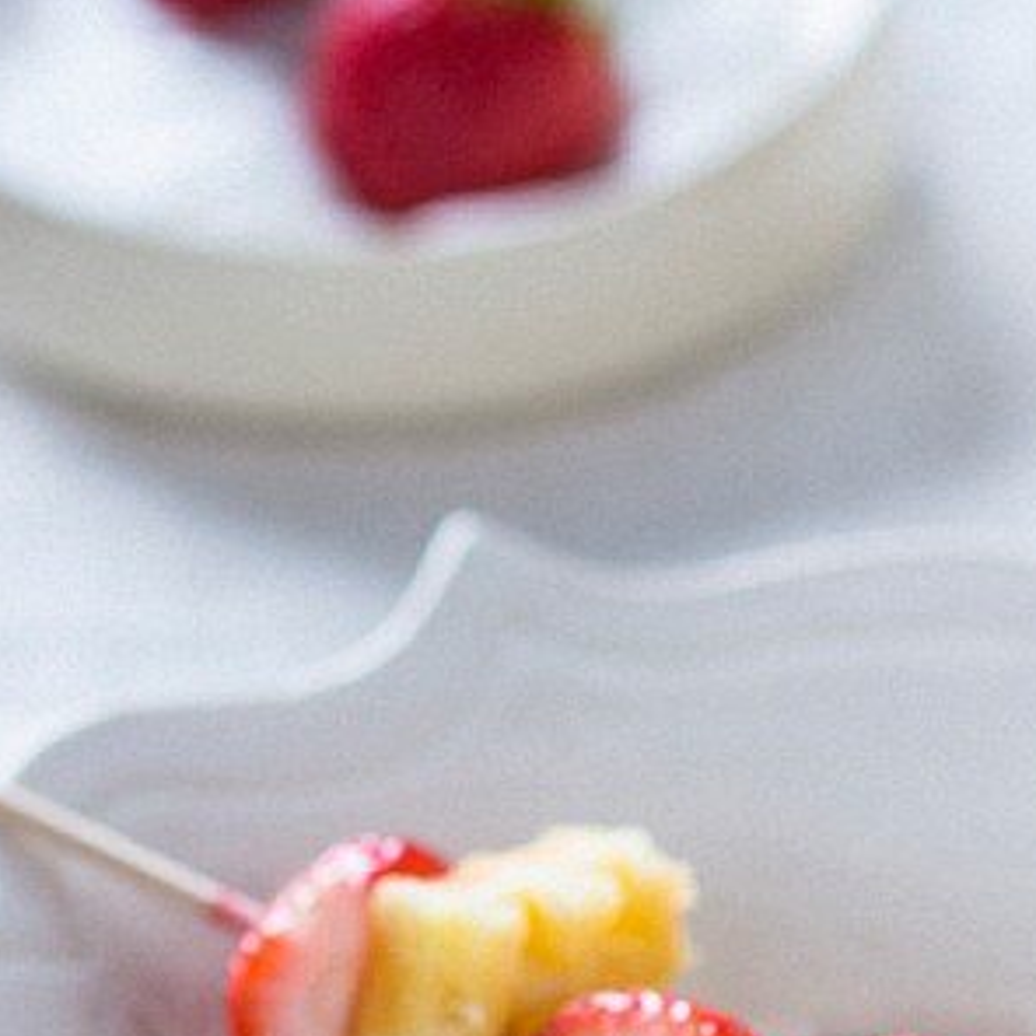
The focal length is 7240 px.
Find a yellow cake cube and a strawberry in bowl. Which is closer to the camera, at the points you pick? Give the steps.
Yellow cake cube: pixel (481, 1006), depth ~ 76.7 cm
Strawberry in bowl: pixel (456, 78), depth ~ 93.6 cm
Comparison: 76.7 < 93.6
Answer: yellow cake cube
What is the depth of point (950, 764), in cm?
82.3
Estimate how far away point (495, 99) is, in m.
0.937
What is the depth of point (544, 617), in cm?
82.1
